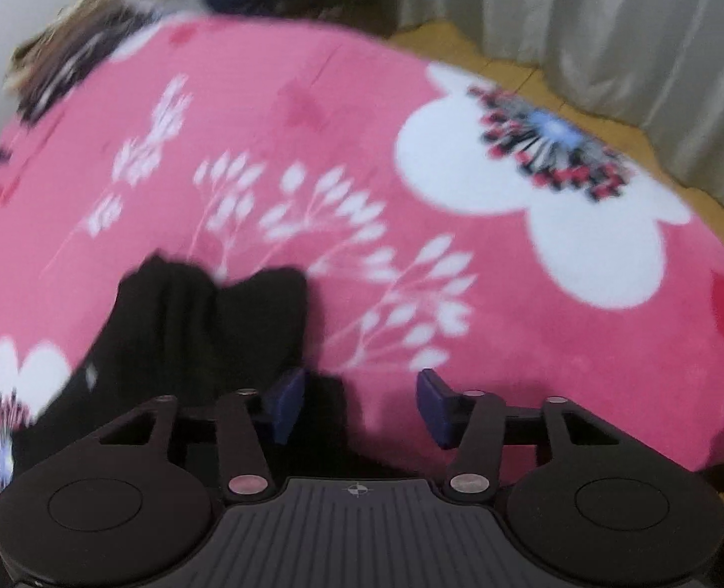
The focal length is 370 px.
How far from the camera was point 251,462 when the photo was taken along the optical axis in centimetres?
6.9

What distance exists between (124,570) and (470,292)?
180 mm

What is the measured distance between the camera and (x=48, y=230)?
263mm

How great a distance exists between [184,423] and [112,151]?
12.44 inches

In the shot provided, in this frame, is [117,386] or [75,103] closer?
[117,386]

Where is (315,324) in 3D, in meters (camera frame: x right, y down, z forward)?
(-0.023, 0.015, 0.191)

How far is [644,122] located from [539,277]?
1027 millimetres

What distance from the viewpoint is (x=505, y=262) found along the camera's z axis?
0.188 meters

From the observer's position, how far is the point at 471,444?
0.249 ft

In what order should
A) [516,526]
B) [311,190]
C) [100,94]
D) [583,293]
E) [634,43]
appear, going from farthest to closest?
[634,43], [100,94], [311,190], [583,293], [516,526]

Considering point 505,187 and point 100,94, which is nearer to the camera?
point 505,187

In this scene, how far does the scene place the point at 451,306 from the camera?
0.185m

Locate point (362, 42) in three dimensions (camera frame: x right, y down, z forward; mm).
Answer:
(0, -218, 273)

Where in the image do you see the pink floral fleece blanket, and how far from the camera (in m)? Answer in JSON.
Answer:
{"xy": [408, 170], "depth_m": 0.215}

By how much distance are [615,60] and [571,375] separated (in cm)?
96.5

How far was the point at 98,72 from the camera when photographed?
363mm

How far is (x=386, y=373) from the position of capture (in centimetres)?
17.8

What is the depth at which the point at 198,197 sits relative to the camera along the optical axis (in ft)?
0.766
